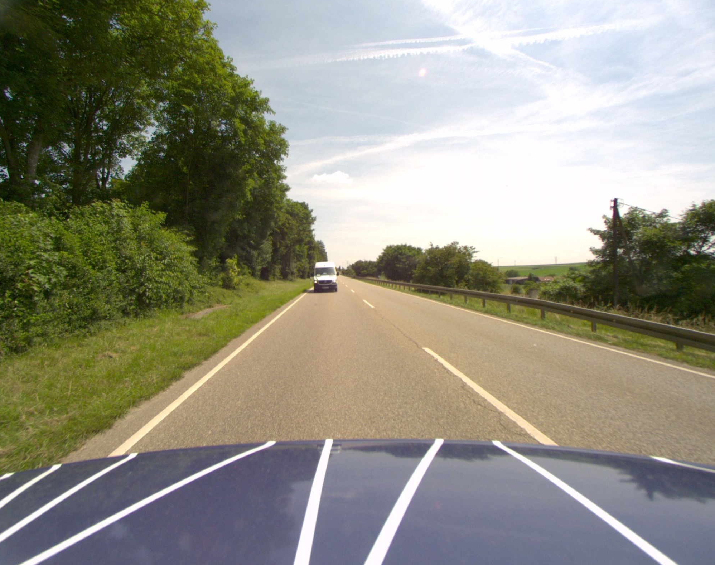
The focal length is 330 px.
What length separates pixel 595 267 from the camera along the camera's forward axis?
1185 inches

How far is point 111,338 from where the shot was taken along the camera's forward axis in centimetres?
759

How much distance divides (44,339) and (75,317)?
971mm

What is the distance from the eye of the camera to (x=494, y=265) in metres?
25.7

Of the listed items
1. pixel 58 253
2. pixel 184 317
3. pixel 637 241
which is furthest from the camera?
pixel 637 241

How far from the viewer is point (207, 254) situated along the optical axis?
19.2 meters

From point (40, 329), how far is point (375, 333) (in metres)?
7.50

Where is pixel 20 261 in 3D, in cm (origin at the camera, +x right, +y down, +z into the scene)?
(-646, -41, 566)

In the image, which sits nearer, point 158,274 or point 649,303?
point 158,274

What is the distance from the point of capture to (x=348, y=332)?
30.0 feet

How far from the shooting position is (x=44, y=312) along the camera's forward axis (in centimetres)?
626

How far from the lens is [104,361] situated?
5.77 metres

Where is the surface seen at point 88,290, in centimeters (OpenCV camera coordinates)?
(-653, 20, 730)

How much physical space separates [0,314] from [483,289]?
2383 centimetres

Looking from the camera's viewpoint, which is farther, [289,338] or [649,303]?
[649,303]

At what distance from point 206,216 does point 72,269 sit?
12.8 m

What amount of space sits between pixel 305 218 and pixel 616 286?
45134 mm

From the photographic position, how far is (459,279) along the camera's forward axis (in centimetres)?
2569

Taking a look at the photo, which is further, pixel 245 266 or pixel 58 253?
pixel 245 266

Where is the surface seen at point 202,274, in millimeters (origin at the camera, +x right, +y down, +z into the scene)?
(-9019, -459, 17975)

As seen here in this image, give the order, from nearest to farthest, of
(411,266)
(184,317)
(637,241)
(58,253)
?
1. (58,253)
2. (184,317)
3. (637,241)
4. (411,266)

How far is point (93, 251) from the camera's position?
7.55 metres

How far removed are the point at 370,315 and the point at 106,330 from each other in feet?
27.2
